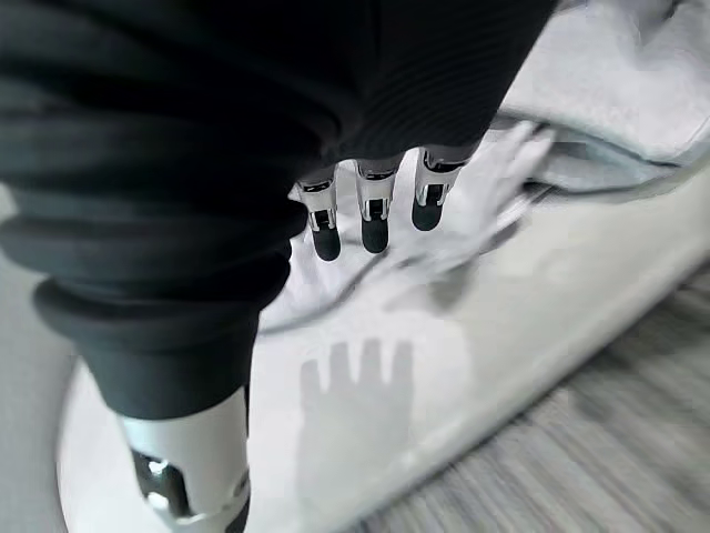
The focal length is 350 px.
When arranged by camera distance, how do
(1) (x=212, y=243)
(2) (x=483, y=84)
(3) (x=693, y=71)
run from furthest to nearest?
(3) (x=693, y=71)
(2) (x=483, y=84)
(1) (x=212, y=243)

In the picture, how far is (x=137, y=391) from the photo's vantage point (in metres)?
0.06

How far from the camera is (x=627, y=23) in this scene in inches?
9.21

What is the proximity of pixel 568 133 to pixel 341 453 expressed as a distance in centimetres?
28.6

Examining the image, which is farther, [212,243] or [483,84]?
[483,84]

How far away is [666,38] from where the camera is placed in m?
0.22

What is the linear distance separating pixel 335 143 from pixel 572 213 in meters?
0.23

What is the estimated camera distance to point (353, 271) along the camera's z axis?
0.908ft

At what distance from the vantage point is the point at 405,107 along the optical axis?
0.08 meters

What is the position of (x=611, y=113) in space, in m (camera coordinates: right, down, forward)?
(0.182, -0.113, 0.232)

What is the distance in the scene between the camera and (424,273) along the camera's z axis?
0.27m

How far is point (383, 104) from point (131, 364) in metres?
0.07

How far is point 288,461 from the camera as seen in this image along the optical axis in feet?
0.89

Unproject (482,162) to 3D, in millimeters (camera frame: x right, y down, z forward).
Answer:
(109, -92, 267)

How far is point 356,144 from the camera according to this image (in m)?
0.09

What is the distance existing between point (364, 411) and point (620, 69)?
0.30 meters

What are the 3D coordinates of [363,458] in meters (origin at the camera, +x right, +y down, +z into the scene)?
(0.019, 0.134, 0.268)

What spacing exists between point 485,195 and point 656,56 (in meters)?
0.14

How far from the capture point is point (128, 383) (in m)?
0.06

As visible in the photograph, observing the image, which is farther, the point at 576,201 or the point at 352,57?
the point at 576,201

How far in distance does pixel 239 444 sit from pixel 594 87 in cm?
30.6

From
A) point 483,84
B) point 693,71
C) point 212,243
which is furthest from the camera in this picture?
point 693,71
